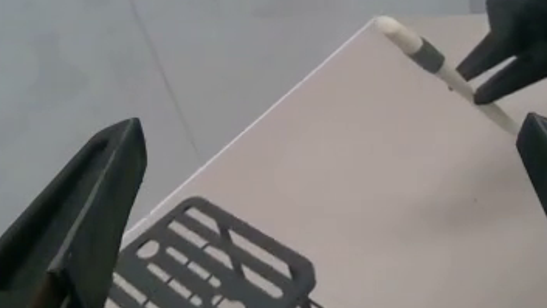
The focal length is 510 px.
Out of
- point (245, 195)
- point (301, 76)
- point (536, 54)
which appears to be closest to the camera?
point (536, 54)

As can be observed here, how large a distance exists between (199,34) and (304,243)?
1.186ft

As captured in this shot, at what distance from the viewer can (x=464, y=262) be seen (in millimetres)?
536

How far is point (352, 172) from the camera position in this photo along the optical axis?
731 mm

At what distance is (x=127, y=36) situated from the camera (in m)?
0.688

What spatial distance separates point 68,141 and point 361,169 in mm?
397

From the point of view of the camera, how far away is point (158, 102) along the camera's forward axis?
74.6cm

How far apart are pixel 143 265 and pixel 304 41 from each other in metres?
0.728

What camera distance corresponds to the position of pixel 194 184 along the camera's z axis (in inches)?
31.59

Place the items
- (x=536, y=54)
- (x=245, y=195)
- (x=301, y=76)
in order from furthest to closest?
(x=301, y=76), (x=245, y=195), (x=536, y=54)

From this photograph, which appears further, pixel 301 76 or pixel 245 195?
pixel 301 76

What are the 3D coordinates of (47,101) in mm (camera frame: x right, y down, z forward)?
(-273, -64, 623)

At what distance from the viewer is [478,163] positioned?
67.0cm

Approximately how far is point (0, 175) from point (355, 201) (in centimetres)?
43.4

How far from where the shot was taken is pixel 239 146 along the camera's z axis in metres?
0.870

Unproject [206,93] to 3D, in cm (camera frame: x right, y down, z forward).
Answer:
(-10.6, -9.6, 81.3)

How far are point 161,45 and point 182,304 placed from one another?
503mm

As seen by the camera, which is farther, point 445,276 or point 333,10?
point 333,10

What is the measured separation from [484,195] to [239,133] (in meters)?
0.428

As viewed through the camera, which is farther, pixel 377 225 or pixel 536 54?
pixel 377 225

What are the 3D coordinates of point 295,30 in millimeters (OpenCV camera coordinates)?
(41, -233, 954)

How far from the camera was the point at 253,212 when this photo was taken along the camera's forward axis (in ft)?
2.337

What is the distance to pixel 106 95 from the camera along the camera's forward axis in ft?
2.231
